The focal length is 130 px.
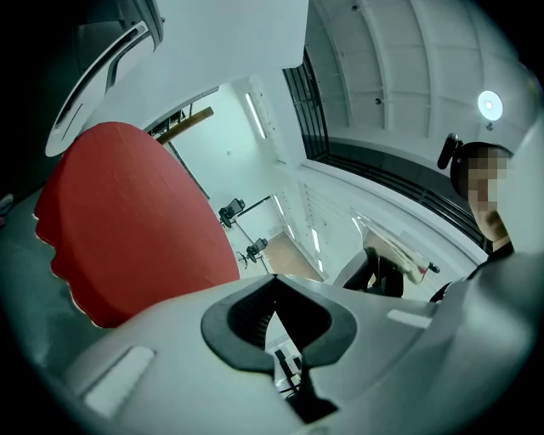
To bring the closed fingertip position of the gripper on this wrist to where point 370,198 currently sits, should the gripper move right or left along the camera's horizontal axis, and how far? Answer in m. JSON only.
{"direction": "right", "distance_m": 1.639}

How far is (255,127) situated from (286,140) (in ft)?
4.247

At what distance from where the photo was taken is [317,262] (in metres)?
4.904

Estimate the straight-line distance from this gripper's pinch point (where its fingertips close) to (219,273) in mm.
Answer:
645

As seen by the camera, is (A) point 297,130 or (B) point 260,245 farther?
(B) point 260,245

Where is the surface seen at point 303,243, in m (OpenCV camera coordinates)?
(1.300, 1.184, 5.342)

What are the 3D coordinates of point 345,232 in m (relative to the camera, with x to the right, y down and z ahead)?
(1.819, 0.414, 2.941)

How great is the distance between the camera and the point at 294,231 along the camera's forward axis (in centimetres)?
541.9

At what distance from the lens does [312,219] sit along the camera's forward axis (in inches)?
165.42

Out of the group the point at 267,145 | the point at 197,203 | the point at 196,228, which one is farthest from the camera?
the point at 267,145

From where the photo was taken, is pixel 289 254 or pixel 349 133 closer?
pixel 349 133

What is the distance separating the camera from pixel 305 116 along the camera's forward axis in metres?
2.739

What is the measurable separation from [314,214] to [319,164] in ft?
5.112

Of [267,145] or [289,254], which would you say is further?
[289,254]

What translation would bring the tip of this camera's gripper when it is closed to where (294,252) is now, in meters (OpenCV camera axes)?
(0.942, 1.557, 5.302)

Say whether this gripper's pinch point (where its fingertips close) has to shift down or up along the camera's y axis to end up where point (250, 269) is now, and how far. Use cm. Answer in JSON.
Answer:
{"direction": "down", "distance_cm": 210.1}

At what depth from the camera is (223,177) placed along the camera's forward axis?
3.886 m

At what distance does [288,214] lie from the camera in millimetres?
5310

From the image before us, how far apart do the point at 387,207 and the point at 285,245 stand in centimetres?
440.5

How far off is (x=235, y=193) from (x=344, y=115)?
4.590 metres

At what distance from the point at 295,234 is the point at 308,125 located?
4.096 meters

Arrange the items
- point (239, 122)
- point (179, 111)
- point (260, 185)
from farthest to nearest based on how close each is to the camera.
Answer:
point (260, 185) → point (239, 122) → point (179, 111)

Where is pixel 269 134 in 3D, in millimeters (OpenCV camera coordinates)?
(-87, -2526, 3590)

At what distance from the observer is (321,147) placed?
339.7 cm

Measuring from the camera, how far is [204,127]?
2843 millimetres

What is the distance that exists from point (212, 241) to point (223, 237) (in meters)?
0.261

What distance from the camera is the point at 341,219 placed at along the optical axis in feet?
9.445
